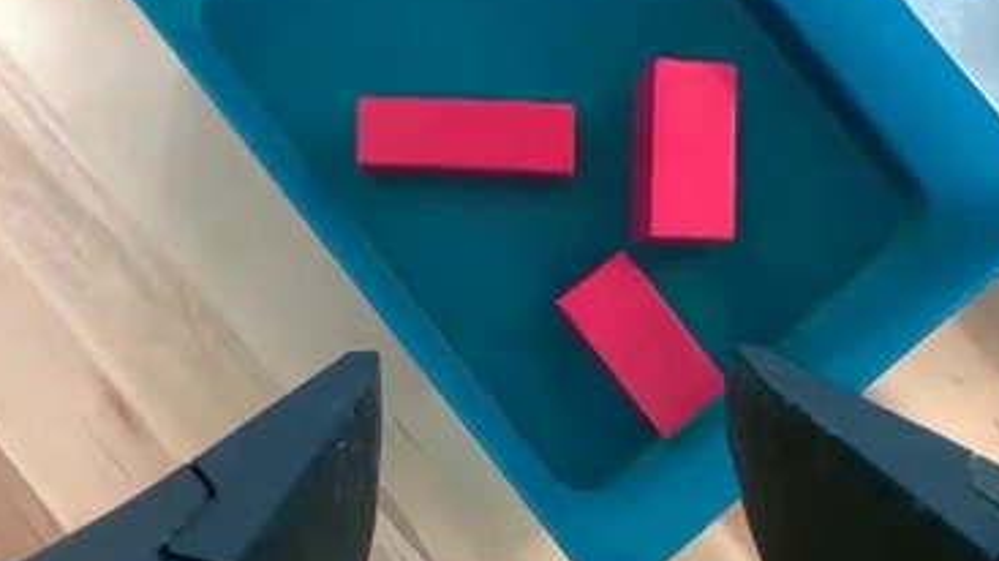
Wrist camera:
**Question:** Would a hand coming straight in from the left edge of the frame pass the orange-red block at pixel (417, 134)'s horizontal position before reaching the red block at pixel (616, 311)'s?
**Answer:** yes

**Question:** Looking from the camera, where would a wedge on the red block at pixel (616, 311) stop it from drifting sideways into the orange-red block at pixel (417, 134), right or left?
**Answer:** left

